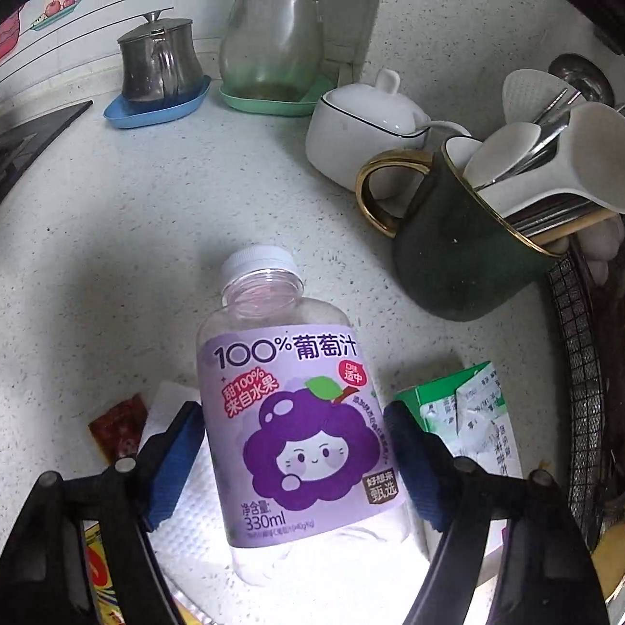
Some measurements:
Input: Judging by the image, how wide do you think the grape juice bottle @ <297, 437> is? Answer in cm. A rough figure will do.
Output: around 6 centimetres
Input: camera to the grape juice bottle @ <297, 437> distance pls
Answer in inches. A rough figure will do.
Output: around 3 inches
